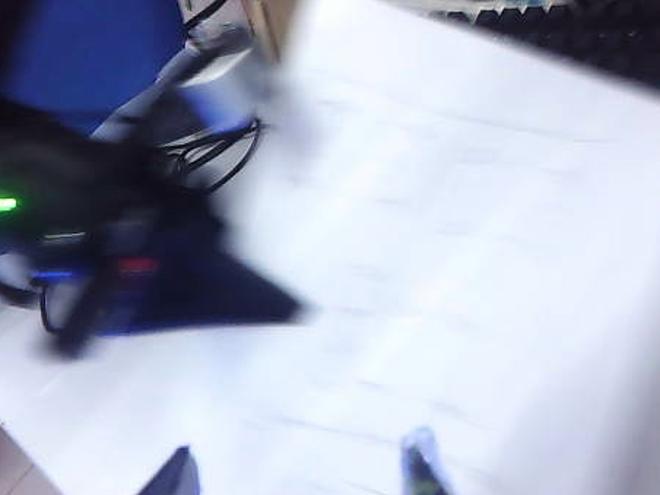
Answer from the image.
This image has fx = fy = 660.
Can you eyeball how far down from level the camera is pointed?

45 degrees

